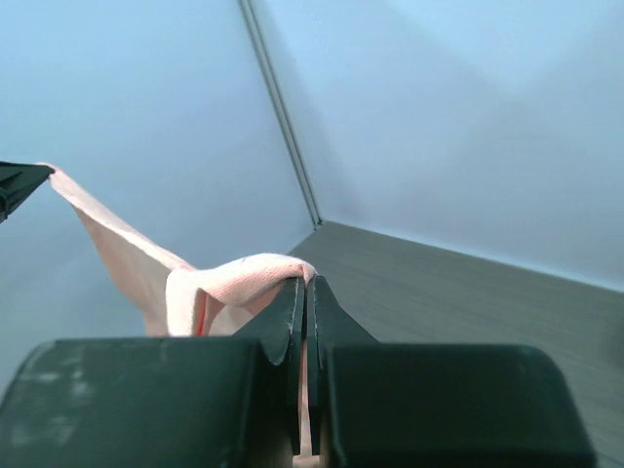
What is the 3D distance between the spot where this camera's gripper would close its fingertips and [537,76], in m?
0.684

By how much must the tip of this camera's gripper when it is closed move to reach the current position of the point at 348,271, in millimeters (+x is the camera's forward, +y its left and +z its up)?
(844, -94, -81)

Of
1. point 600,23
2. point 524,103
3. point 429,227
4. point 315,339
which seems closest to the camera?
point 315,339

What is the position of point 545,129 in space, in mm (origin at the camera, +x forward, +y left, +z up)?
(679, -417, 187)

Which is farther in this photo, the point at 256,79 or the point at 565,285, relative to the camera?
the point at 256,79

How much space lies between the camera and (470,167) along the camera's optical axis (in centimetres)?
82.6

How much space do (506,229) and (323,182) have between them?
0.554 metres

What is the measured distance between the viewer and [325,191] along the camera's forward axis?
4.013ft

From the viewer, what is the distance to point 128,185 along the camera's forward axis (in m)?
0.876

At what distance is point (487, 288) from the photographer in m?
0.820

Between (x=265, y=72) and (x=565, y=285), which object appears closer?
(x=565, y=285)

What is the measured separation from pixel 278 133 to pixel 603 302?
2.945ft

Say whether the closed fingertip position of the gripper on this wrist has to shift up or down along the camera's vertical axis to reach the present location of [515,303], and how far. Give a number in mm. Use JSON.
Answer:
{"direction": "down", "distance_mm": 124}

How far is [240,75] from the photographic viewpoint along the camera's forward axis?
1.017 metres

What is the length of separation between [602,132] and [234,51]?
32.79 inches

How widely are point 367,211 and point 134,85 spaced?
68.6 cm

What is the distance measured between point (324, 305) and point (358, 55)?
860mm

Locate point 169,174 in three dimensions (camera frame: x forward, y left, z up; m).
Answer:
(0.939, 0.356, 0.147)

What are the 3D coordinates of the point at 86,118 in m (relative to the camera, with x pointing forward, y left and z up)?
(0.786, 0.472, 0.239)

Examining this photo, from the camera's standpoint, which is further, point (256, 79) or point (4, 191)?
point (256, 79)

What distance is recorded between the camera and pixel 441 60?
734mm

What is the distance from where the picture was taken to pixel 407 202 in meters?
1.012

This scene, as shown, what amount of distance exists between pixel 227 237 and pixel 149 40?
524mm

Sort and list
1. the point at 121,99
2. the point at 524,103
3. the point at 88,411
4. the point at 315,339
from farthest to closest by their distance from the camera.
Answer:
the point at 121,99 → the point at 524,103 → the point at 315,339 → the point at 88,411

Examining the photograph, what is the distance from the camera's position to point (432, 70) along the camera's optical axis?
75.8 cm

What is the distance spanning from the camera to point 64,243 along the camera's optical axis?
0.800m

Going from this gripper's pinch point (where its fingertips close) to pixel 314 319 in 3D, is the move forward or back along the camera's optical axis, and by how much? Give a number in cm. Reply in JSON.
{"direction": "back", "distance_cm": 5.4}
